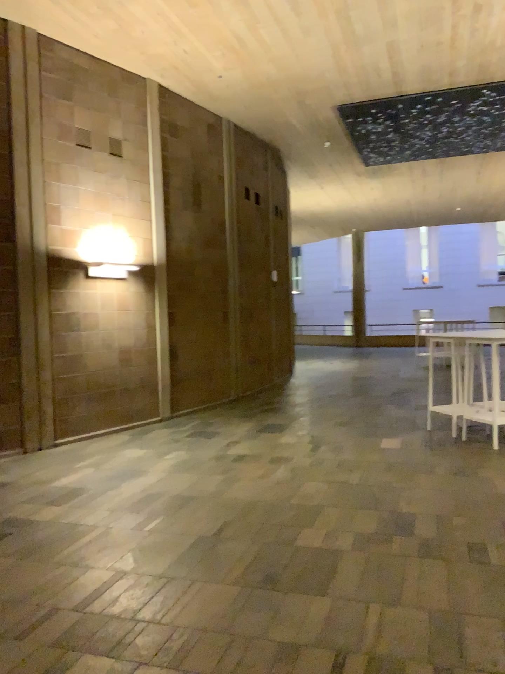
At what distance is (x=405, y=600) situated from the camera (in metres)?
2.81

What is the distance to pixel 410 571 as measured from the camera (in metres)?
3.11

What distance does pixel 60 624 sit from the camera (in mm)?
2705

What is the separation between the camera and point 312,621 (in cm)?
265

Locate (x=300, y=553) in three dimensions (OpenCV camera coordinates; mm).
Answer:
(293, 1347, 3391)

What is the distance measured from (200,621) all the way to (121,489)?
2203 millimetres

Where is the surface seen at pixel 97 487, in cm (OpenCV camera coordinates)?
(-132, 135, 481)

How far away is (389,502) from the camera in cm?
419

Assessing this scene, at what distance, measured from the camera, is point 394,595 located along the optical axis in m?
2.86

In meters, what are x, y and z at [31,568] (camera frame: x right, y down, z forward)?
(-1.30, 1.42, 3.33)

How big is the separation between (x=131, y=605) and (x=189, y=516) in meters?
1.22

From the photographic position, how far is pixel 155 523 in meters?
3.93

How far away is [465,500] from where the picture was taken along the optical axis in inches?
165

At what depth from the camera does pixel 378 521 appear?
3848mm
